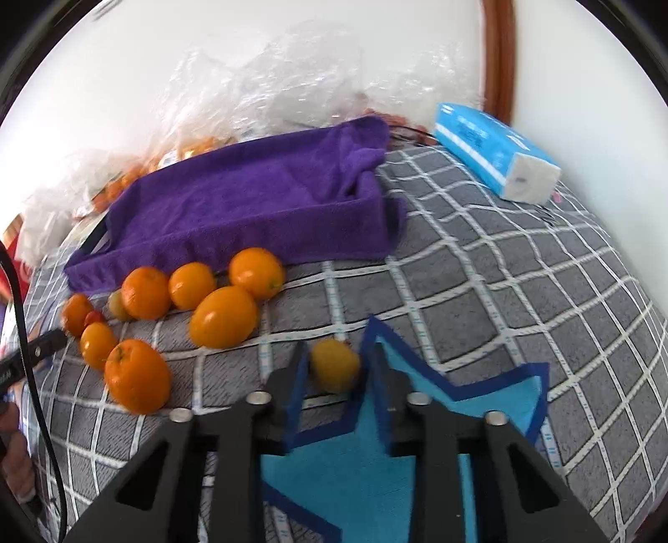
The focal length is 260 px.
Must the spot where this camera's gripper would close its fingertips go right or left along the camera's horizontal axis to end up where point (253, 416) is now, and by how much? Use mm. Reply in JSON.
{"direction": "left", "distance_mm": 25}

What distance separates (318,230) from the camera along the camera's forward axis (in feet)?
0.52

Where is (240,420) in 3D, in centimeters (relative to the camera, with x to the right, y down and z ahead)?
(-2.7, 3.7, 6.0)

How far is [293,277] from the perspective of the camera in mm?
164

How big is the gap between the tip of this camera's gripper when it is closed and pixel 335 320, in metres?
0.02

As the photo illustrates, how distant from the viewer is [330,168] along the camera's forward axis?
257 mm

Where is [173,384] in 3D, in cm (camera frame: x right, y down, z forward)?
(-9.5, 5.7, 11.8)

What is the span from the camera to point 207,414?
0.06m

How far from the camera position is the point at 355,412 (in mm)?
105

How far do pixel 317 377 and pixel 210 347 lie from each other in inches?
2.53

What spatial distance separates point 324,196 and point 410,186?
0.281 ft

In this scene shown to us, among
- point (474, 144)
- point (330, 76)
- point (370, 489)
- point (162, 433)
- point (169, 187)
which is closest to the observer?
point (162, 433)

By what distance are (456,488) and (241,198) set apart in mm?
272

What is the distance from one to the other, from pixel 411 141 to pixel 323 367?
0.32m

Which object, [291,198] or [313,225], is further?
[291,198]

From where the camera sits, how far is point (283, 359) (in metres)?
0.13

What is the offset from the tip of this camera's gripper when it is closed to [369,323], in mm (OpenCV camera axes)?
(15, -15, 8)

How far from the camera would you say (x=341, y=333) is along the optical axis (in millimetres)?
135

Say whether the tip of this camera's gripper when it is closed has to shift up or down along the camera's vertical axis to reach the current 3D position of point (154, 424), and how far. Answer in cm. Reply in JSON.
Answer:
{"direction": "down", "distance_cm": 4.0}

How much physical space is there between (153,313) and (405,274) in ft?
0.56

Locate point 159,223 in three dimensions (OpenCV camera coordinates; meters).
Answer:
(-0.204, -0.070, 0.236)

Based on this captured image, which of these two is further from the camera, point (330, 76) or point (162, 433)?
point (330, 76)

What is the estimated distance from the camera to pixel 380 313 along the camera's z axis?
141 mm

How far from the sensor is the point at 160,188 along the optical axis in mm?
285

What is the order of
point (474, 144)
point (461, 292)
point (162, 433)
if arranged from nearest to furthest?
1. point (162, 433)
2. point (461, 292)
3. point (474, 144)

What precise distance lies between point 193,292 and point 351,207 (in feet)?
0.37

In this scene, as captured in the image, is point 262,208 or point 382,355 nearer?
point 382,355
